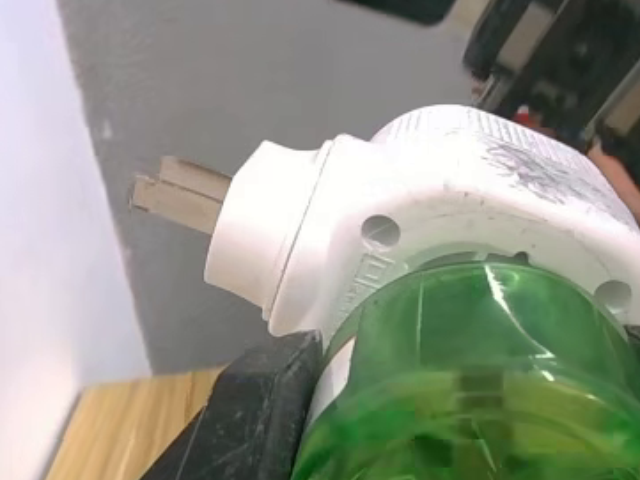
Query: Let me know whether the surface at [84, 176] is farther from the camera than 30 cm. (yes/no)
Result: Yes.
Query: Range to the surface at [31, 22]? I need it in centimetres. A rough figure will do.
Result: 62 cm.
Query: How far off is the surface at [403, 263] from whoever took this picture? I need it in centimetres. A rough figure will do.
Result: 10 cm.
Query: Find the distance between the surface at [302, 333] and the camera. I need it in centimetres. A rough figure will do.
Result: 10 cm.
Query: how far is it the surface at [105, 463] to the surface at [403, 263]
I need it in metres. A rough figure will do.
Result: 0.45 m.
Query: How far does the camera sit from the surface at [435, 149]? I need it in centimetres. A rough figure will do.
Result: 10 cm.
